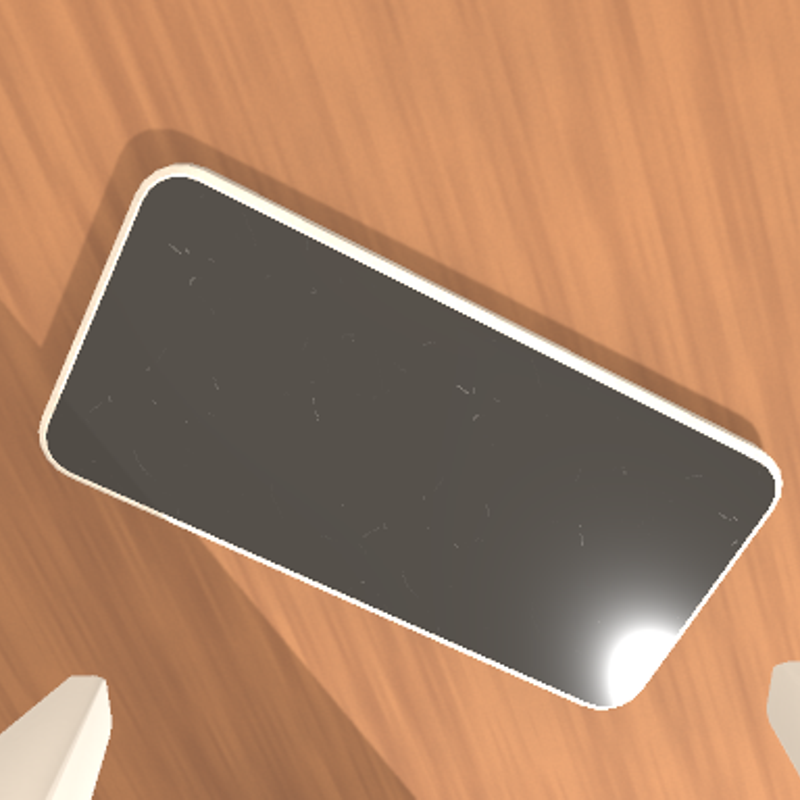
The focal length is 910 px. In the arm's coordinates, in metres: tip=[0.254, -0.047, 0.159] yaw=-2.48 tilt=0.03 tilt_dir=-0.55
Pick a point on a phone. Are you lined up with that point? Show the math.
Phone: at (396, 442)
Spot straight below the gripper: (400, 440)
Gap right in the picture: about -0.001 m
Gap up in the picture: about -0.001 m
Picture right, in the arm's axes = (cos(yaw), sin(yaw)) = (cos(-2.48), sin(-2.48)) = (-0.789, -0.614)
Picture up, in the arm's axes = (-sin(yaw), cos(yaw)) = (0.614, -0.789)
Move = gap right * picture right + gap up * picture up = -0.001 * (-0.789, -0.614) + (-0.001) * (0.614, -0.789) = (0.000, 0.001) m
Goal = tip + move = (0.254, -0.047) + (0.000, 0.001) = (0.254, -0.046) m
Length of the move = sqrt(0.000^2 + 0.001^2) = 0.001 m
Lined up (within 0.02 m)? 0.001 < 0.02, so yes
